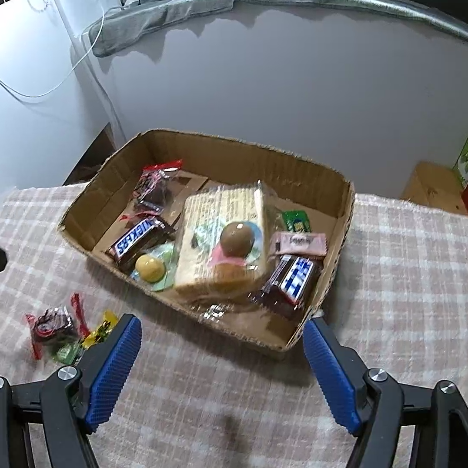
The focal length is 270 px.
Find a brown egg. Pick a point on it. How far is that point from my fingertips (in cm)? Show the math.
Where the fingertips would meet: at (221, 323), depth ≈ 12.9 cm
Brown egg: at (236, 236), depth ≈ 19.7 cm
Forward = object depth - fingertip depth = 19.7 - 12.9 = 6.8 cm
Right of the fingertips ≈ 1.1 cm
Down from the fingertips ≈ -4.6 cm
Distance = √(forward² + right² + down²) = √(6.8² + 1.1² + (-4.6)²) = 8.3 cm
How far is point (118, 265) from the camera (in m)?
0.250
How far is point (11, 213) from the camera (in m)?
0.382
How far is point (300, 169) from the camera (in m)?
0.242
